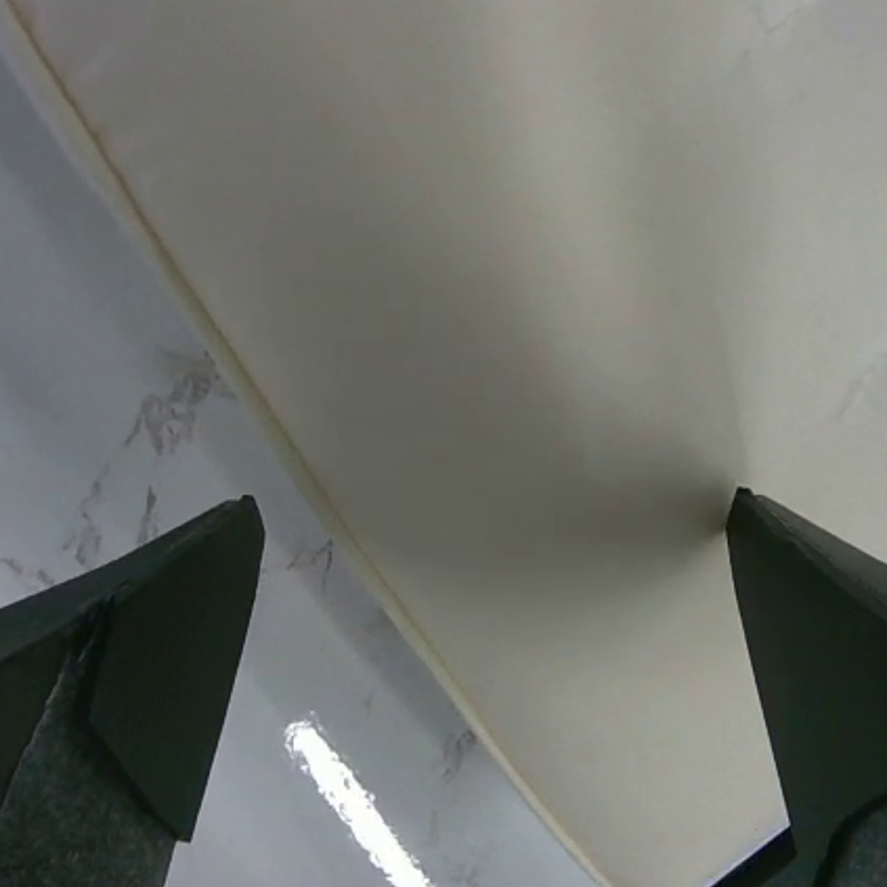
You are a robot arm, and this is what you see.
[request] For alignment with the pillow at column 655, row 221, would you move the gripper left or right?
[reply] right
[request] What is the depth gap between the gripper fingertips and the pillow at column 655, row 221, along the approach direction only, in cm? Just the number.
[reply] 4.2
